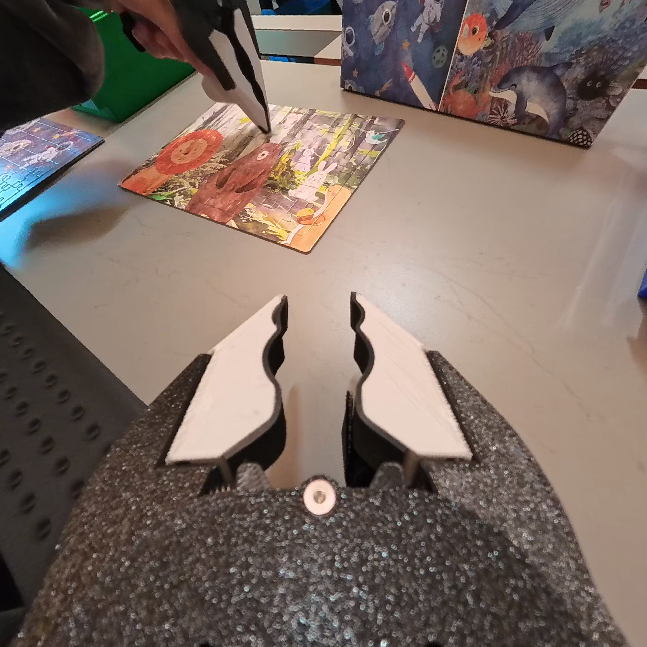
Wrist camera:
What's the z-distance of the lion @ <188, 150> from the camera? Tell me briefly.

0.366 m, roughly.

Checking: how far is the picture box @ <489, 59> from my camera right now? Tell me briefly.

About 0.257 m.

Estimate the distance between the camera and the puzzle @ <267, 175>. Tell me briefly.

Maybe 0.308 m.

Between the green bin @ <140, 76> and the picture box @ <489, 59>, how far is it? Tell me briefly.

0.510 m

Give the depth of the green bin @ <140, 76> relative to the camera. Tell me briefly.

About 0.438 m.

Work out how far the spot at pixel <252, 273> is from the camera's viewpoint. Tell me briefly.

Estimated at 0.245 m.

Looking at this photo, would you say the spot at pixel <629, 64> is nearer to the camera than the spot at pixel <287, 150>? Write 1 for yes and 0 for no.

1

